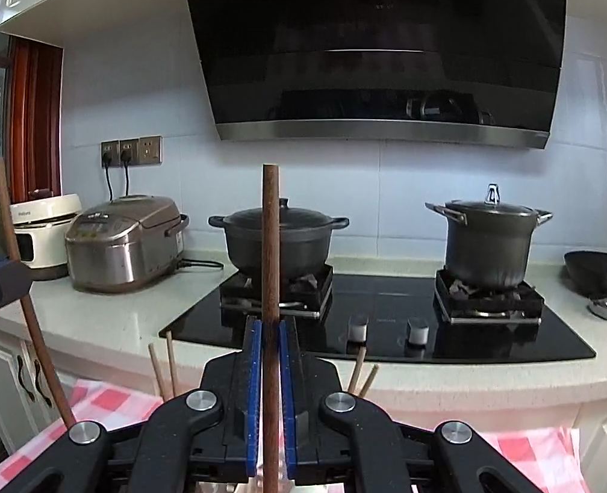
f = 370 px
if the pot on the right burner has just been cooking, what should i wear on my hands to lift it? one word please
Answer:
mitts
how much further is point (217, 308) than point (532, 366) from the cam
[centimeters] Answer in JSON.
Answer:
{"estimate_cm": 25}
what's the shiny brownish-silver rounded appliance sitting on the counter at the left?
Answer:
a rice cooker
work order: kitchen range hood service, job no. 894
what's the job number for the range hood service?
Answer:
job no. 894
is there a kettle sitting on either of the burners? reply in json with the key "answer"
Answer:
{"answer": "no"}
